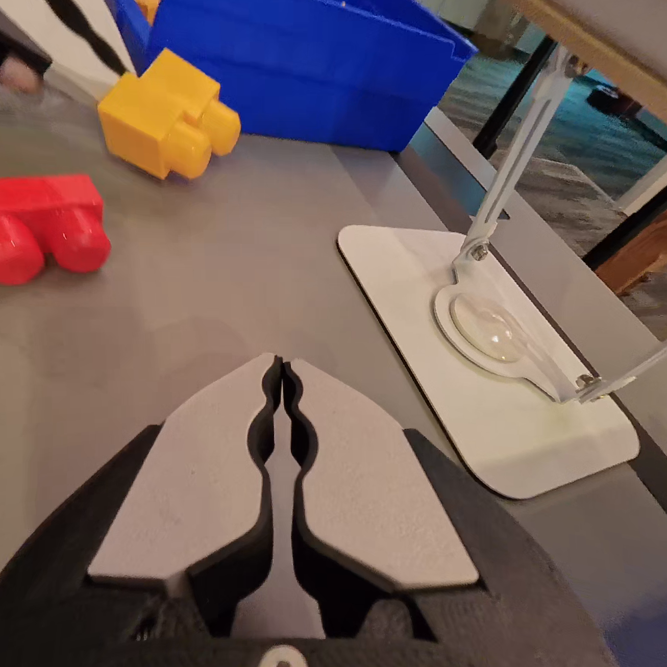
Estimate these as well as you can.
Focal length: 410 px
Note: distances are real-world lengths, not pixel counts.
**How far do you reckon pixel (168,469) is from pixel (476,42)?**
268.5 inches

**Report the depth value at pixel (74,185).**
7.8 inches

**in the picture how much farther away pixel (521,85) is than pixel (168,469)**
59.7 inches

